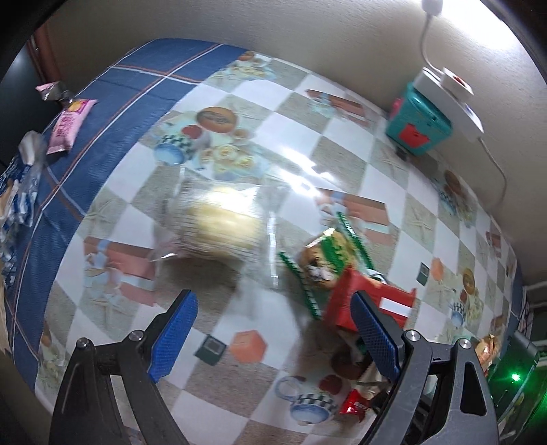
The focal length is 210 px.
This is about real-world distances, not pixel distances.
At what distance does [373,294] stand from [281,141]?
177 mm

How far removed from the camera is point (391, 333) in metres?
0.070

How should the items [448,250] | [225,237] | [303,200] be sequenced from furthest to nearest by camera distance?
[448,250], [303,200], [225,237]

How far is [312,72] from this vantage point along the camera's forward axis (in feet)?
0.875

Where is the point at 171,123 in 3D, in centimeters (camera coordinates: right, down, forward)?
(-11.8, -13.1, 20.0)

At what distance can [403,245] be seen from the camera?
20.6cm

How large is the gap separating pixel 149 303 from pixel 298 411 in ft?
0.545

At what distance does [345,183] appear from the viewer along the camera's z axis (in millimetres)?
213

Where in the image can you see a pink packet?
(70,126)

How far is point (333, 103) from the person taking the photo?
253 millimetres

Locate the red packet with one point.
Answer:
(343, 301)

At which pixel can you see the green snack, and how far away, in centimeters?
(328,253), 16.1 centimeters

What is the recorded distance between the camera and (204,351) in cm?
14.8

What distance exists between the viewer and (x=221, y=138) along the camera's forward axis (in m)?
0.203

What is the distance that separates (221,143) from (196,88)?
0.379 feet

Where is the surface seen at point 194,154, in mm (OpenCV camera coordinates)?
(-80, -83, 193)

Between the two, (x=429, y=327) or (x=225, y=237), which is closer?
(x=225, y=237)

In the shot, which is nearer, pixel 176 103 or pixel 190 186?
pixel 190 186

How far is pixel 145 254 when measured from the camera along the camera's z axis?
161 millimetres

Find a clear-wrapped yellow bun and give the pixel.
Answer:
(218, 222)

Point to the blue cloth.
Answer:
(102, 102)

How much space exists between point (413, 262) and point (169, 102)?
0.359 meters
